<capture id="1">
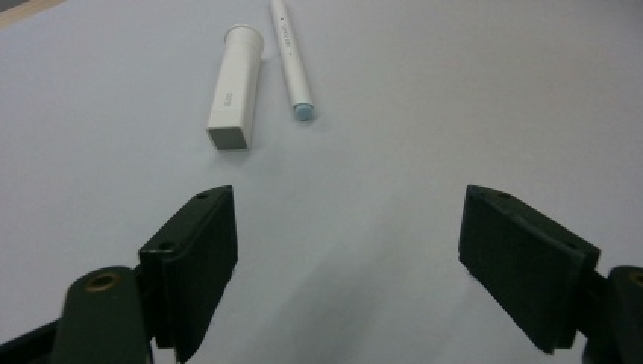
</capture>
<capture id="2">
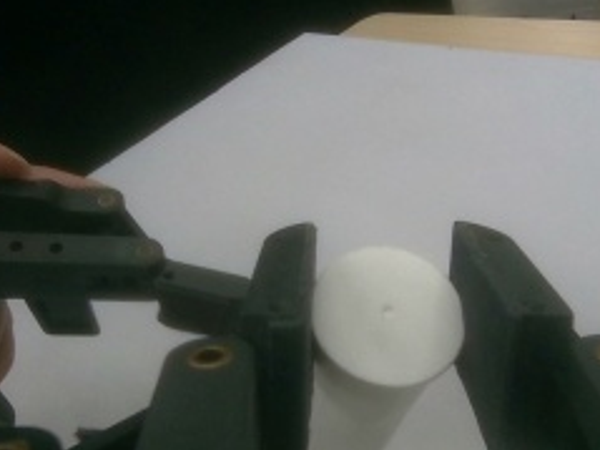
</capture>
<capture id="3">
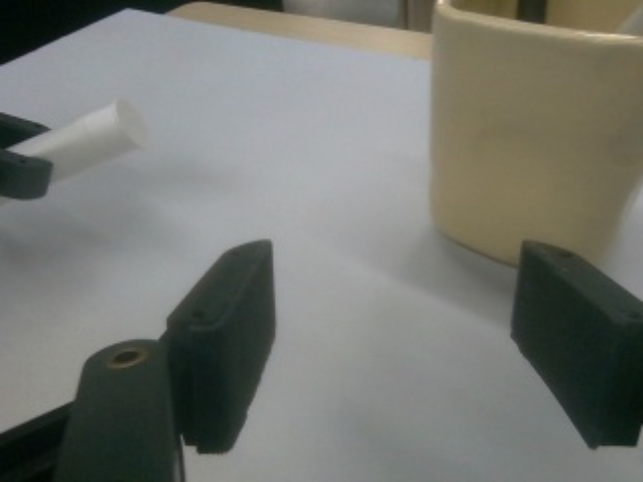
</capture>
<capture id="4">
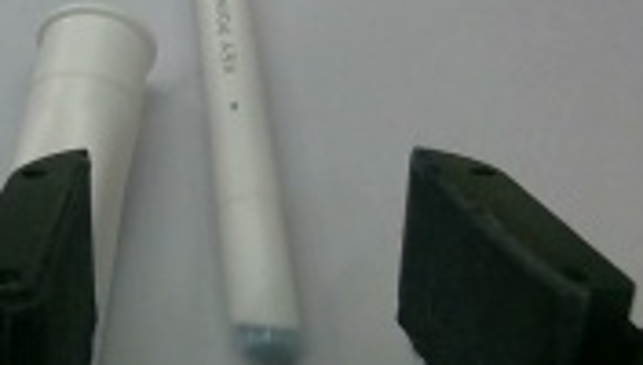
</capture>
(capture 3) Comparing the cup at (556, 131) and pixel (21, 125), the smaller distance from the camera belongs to the cup at (556, 131).
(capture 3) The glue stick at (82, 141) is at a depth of 22.5 centimetres.
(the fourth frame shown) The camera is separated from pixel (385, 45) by 19.2 centimetres.
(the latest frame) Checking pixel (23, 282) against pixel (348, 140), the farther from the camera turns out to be pixel (348, 140).
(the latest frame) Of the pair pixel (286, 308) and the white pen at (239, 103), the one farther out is the white pen at (239, 103).
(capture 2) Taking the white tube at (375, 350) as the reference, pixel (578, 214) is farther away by 17.3 centimetres.
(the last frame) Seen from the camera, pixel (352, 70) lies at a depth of 18.8 centimetres.
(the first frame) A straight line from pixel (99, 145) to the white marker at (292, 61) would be 12.9 centimetres long.
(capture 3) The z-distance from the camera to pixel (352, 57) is 38.3 centimetres.
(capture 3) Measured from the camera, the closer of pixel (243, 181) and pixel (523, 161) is pixel (523, 161).
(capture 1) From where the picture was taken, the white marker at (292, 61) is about 21.9 centimetres away.
